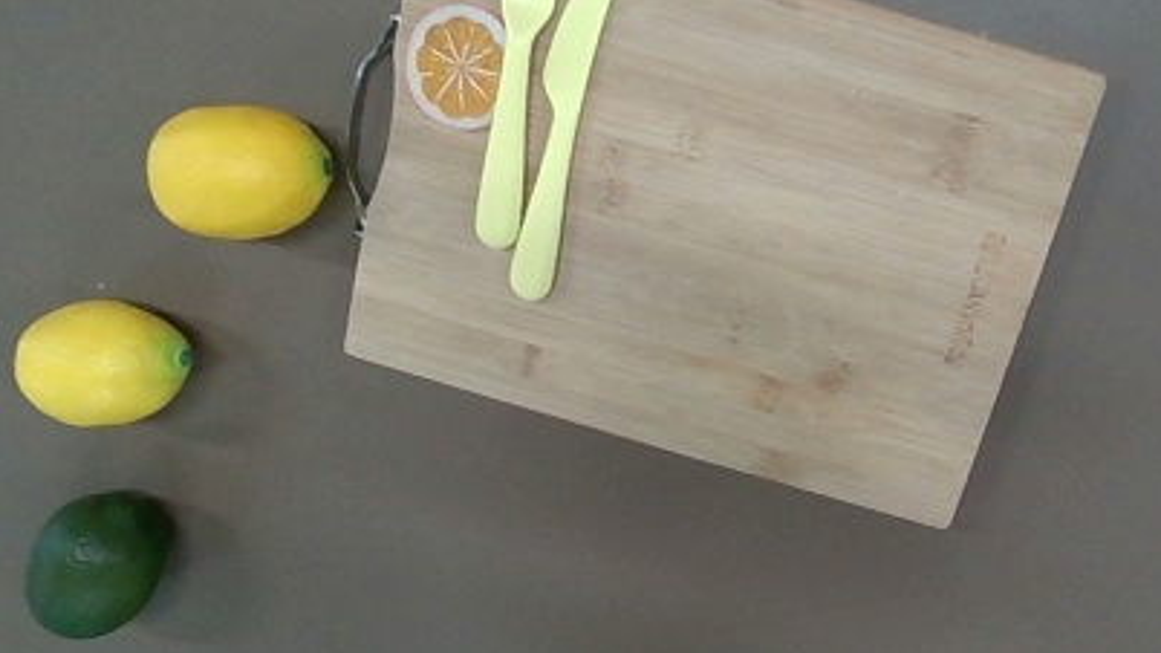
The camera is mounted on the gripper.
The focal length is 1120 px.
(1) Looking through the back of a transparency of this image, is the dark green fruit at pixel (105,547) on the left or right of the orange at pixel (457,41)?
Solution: right
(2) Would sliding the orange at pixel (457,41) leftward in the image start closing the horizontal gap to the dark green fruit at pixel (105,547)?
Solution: yes
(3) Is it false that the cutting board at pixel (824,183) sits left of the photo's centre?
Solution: yes
